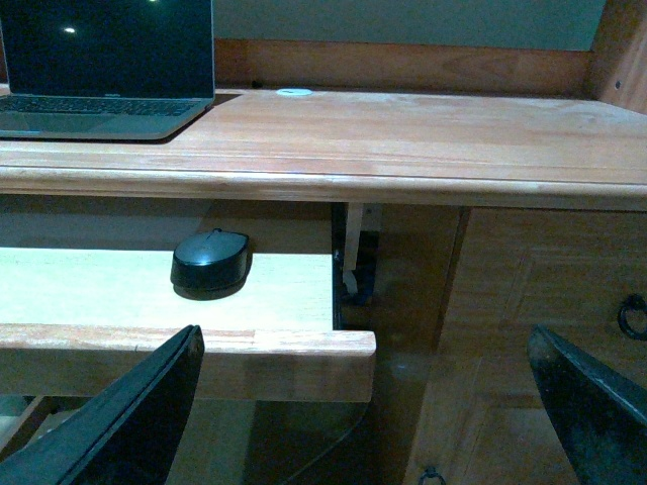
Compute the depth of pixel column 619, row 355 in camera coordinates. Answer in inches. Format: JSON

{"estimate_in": 17.5}

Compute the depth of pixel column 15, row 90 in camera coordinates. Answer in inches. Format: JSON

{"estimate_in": 23.3}

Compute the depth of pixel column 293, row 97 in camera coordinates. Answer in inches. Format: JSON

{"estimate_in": 25.6}

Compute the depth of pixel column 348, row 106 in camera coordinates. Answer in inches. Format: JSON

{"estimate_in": 23.9}

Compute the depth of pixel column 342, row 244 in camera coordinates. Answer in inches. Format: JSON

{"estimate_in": 15.8}

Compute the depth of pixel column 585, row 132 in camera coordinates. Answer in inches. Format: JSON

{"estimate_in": 20.2}

